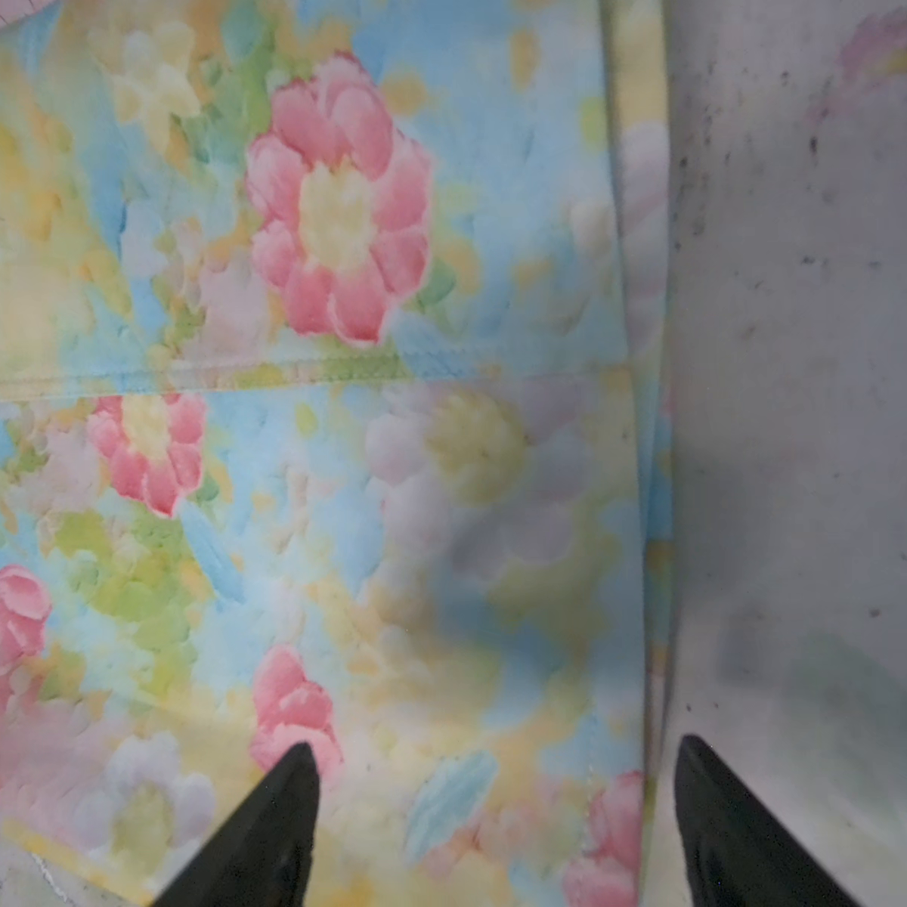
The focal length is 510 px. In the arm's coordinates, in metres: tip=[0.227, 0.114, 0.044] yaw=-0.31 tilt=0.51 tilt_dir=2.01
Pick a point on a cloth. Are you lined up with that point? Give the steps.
Cloth: pixel (207, 300)
Where the gripper would land: (526, 688)
Error right in the image ≈ -0.078 m
Error up in the image ≈ 0.085 m
Image right, in the arm's axes = (cos(yaw), sin(yaw)) = (cos(-0.31), sin(-0.31)) = (0.952, -0.305)
Image up, in the arm's axes = (-sin(yaw), cos(yaw)) = (0.305, 0.952)
Move = error right · image right + error up · image up = -0.078 · (0.952, -0.305) + 0.085 · (0.305, 0.952) = (-0.048, 0.105) m
Target = tip + move = (0.227, 0.114) + (-0.048, 0.105) = (0.179, 0.219) m
Length of the move = √((-0.048)² + 0.105²) = 0.115 m
Lined up (within 0.02 m)? 0.115 ≥ 0.02, so no
